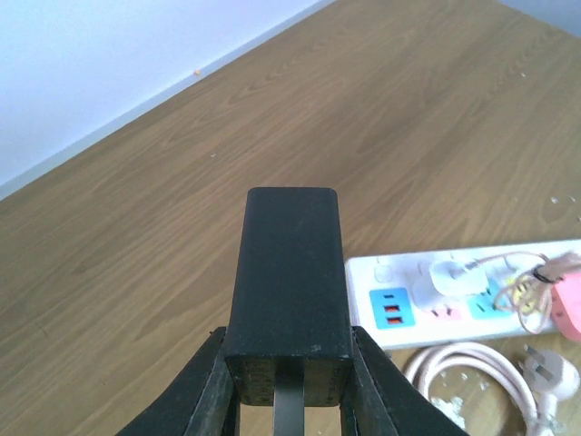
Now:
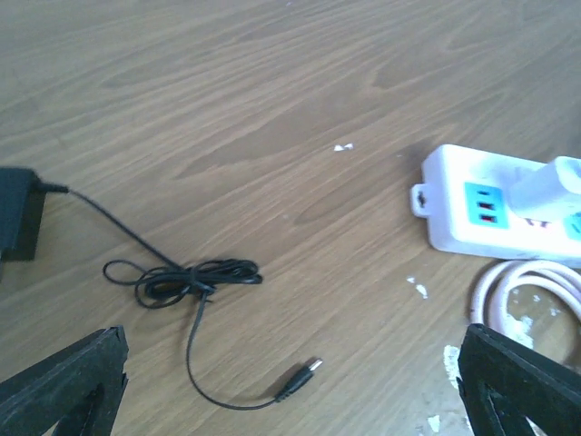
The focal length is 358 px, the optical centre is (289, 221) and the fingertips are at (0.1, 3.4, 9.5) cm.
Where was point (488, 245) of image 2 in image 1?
[400, 344]
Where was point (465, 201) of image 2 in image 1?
[372, 309]
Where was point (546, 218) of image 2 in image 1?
[449, 306]
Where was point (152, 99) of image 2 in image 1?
[112, 273]
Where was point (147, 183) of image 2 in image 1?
[112, 351]
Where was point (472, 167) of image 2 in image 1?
[377, 274]
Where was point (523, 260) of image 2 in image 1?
[441, 345]
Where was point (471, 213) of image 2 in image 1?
[378, 320]
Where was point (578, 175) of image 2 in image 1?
[452, 277]
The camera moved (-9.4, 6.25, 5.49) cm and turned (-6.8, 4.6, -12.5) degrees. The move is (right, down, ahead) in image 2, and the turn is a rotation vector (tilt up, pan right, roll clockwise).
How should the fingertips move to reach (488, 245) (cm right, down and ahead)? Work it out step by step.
Match in image 1: (400, 344)
Lens distortion: small
Without the rotation = (400, 344) rotated by (6.8, -4.6, 12.5) degrees = (343, 313)
Disparity in x = 343 - 488 = -145 px
Pixels from centre = 343 - 289 = 54 px
Depth = (focal length × move right - pixels from centre × move ahead) / disparity = (358 × (-9.4) - 54 × 5.49) / (-145) = (-3365.2 - 296.46) / (-145) = -3661.66 / (-145) = 25.3 cm
Right of the camera ≈ 14.3 cm
Down from the camera ≈ 1.7 cm
Offset = (right, down, depth) - fingertips = (14.3, 1.7, 25.3) - (0.1, 3.4, 9.5) = (14.2, -1.7, 15.8) cm
Would the fingertips close on that exact spot? no
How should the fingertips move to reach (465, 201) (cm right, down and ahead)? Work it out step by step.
Match in image 1: (372, 309)
Lens distortion: small
Without the rotation = (372, 309) rotated by (6.8, -4.6, 12.5) degrees = (325, 277)
Disparity in x = 325 - 465 = -140 px
Pixels from centre = 325 - 289 = 36 px
Depth = (focal length × move right - pixels from centre × move ahead) / disparity = (358 × (-9.4) - 36 × 5.49) / (-140) = (-3365.2 - 197.64) / (-140) = -3562.84 / (-140) = 25.4 cm
Right of the camera ≈ 12.7 cm
Down from the camera ≈ -1.5 cm
Offset = (right, down, depth) - fingertips = (12.7, -1.5, 25.4) - (0.1, 3.4, 9.5) = (12.6, -4.9, 15.9) cm
Would the fingertips close on that exact spot? no
